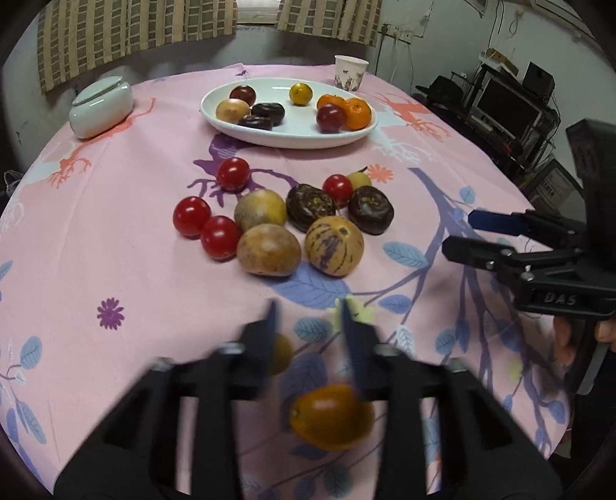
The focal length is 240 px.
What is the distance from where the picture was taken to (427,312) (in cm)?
16.1

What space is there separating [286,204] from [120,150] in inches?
10.07

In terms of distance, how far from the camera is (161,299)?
138 millimetres

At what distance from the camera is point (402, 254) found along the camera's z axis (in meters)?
0.194

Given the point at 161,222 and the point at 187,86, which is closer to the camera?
the point at 161,222

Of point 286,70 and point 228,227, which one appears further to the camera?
point 286,70

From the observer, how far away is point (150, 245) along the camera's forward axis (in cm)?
16.0

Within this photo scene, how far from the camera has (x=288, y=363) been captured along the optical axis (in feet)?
0.403

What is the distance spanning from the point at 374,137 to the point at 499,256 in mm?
272

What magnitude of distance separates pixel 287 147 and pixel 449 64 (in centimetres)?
157.3

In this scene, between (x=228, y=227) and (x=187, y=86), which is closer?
(x=228, y=227)

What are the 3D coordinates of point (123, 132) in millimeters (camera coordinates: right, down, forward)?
(-285, -174, 252)

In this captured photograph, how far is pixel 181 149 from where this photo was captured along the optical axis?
0.236 meters

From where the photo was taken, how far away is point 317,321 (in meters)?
0.149

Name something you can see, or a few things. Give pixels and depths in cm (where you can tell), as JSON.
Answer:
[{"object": "white plate", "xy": [293, 140], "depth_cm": 22.5}, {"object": "paper cup", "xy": [349, 72], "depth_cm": 38.5}, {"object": "small brown fruit", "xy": [282, 354], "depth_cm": 11.7}, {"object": "striped fruit", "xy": [334, 246], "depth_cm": 14.8}, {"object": "orange-yellow fruit", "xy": [331, 417], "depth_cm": 8.8}, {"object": "pale lidded dish", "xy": [101, 106]}]

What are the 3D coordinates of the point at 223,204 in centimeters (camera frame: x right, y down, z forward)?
(-7.3, -3.4, 19.4)

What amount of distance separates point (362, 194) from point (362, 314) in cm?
9.9

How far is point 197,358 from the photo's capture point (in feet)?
0.398
